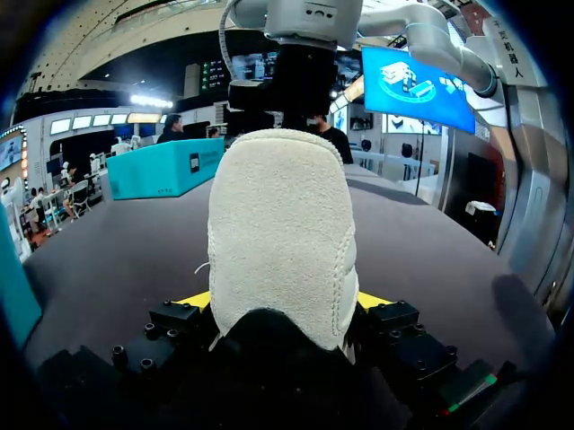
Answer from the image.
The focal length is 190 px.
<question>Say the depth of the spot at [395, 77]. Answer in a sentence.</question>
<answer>The spot at [395, 77] sits 106.4 centimeters from the camera.</answer>
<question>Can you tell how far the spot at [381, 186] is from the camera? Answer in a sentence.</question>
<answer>The photo places the spot at [381, 186] at a depth of 54.1 centimeters.</answer>
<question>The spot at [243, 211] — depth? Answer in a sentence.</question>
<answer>From the lens, the spot at [243, 211] is about 7.1 centimeters away.</answer>
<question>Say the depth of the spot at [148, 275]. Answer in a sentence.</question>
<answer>Along the camera's viewing axis, the spot at [148, 275] is 15.6 centimeters out.</answer>
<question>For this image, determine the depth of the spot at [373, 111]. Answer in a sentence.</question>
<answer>From where the picture was taken, the spot at [373, 111] is about 128.7 centimeters away.</answer>
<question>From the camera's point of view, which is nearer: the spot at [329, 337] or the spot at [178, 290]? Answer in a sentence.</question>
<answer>Of the spot at [178, 290] and the spot at [329, 337], the one nearer the lens is the spot at [329, 337].</answer>
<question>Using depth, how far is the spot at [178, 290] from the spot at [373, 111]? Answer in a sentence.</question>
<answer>Measured point to point, the spot at [178, 290] and the spot at [373, 111] are 168.0 centimeters apart.</answer>
